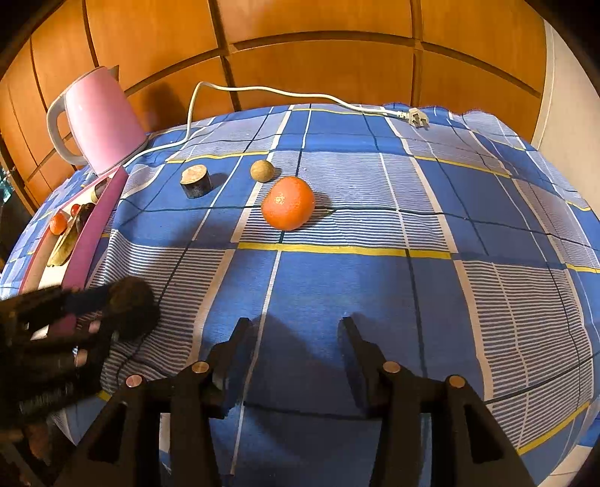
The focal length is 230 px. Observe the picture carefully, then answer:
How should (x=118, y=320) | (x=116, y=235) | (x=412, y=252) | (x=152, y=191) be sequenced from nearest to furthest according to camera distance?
(x=118, y=320) < (x=412, y=252) < (x=116, y=235) < (x=152, y=191)

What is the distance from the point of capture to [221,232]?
186mm

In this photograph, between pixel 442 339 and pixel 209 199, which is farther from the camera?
pixel 209 199

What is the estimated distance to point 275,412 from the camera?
0.097 m

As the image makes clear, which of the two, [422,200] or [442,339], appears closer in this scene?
[442,339]

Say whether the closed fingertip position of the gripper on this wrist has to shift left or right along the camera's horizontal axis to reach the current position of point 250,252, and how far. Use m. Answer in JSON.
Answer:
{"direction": "left", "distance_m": 0.034}

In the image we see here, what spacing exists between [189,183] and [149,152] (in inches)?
9.68

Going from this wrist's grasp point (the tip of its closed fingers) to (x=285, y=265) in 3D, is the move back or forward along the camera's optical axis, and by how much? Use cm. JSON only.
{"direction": "forward", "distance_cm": 2.7}

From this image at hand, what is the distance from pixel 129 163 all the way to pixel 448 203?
510 millimetres

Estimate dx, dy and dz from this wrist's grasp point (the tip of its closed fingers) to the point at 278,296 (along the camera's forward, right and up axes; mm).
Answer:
(12, -11, 15)

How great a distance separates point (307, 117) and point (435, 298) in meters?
0.331

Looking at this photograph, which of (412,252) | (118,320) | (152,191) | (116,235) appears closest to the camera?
(118,320)

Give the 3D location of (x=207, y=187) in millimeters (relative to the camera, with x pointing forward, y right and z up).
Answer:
(223, -92, 78)

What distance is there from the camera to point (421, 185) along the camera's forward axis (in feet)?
0.654

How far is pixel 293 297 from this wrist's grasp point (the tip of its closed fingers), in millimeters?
18

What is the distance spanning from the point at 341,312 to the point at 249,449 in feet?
0.305

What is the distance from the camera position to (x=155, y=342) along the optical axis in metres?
0.125

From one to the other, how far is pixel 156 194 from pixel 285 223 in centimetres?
18.8

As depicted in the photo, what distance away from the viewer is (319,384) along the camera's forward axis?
10.5cm

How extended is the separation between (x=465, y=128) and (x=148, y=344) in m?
0.558

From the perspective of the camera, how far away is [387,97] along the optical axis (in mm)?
359

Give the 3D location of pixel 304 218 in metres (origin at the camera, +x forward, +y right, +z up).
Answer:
(0.163, 0.007, 0.030)

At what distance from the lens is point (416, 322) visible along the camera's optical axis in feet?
0.393

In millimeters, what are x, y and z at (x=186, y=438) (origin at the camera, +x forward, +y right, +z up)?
(41, -28, -46)

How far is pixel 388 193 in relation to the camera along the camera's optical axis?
19.5 centimetres

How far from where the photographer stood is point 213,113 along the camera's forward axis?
0.431 m

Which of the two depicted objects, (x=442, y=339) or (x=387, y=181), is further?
(x=387, y=181)
